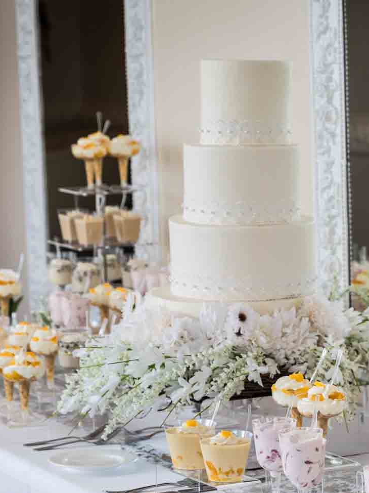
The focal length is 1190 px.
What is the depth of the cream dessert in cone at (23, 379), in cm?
345.3
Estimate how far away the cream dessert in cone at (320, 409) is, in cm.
270.1
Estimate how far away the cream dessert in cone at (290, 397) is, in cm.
278.5
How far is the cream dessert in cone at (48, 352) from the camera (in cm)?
356.1
